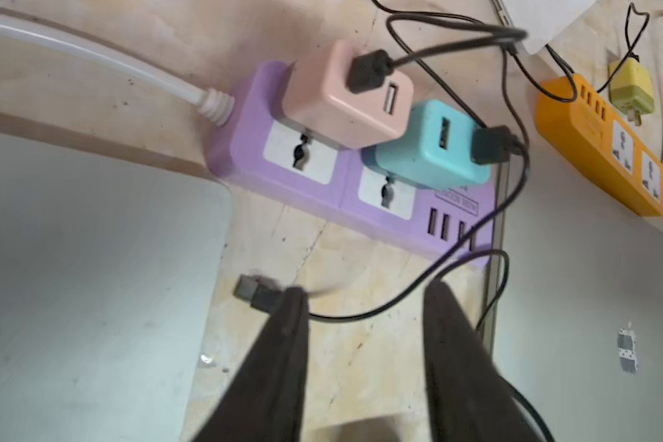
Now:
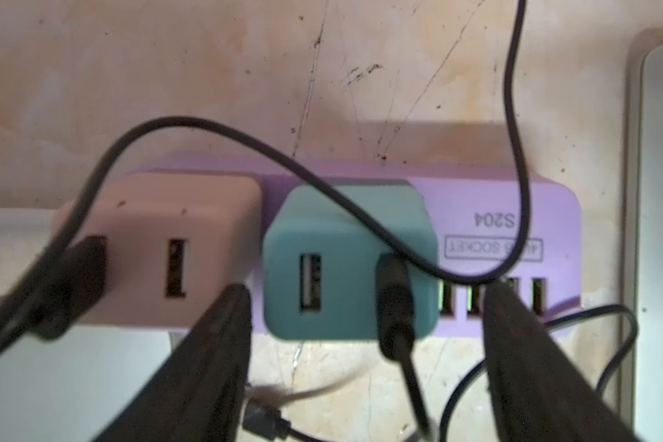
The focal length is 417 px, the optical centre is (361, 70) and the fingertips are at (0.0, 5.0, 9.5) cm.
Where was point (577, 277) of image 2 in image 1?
[490, 235]
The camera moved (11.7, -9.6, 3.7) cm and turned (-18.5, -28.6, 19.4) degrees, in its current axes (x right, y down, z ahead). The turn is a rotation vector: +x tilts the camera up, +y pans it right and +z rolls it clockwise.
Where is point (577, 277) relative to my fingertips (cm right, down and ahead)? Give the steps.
In image 1: (490, 235)
Lens distortion: small
Without the rotation = (490, 235) rotated by (18.5, 28.6, -19.4) degrees = (812, 16)
Disparity in y = 16 - 277 = -261 px
Pixels from centre = 16 - 70 = -54 px
Depth = (focal length * move down - pixels from centre * move ahead) / disparity = (417 * (-9.6) - (-54) * 3.7) / (-261) = (-4003.2 - (-199.8)) / (-261) = -3803.4 / (-261) = 14.6 cm
Right of the camera ~ 7.6 cm
Down from the camera ~ 6.8 cm
From the fingertips = (right, down, depth) - fingertips = (7.6, 6.8, 14.6) - (0.0, 5.0, 9.5) = (7.6, 1.8, 5.1) cm
Between the fingers? no
